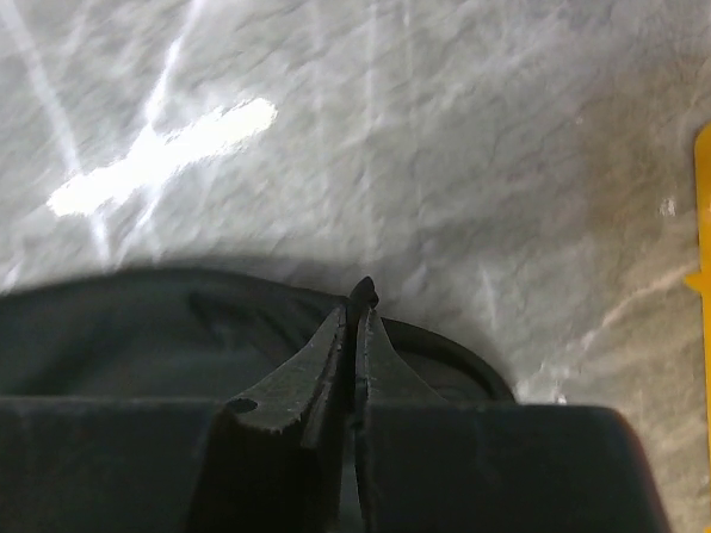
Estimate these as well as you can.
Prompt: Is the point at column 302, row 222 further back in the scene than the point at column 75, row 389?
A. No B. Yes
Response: A

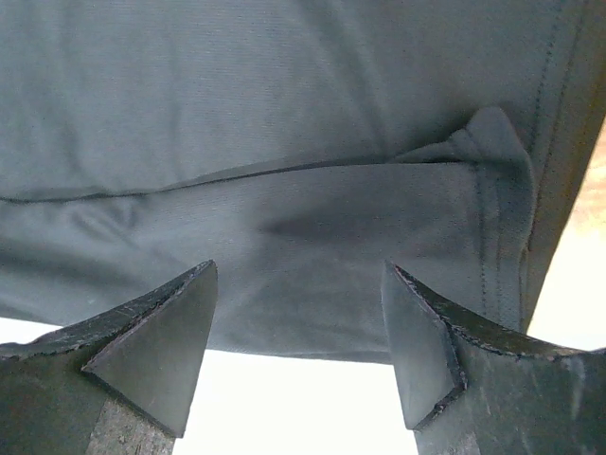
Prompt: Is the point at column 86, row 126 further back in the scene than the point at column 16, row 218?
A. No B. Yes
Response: A

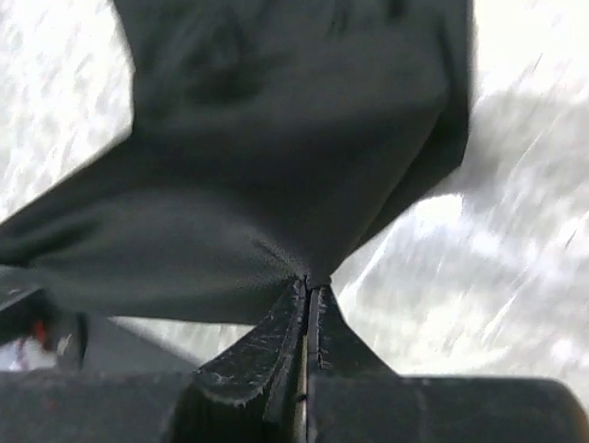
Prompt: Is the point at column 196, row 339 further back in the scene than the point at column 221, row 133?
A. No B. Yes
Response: B

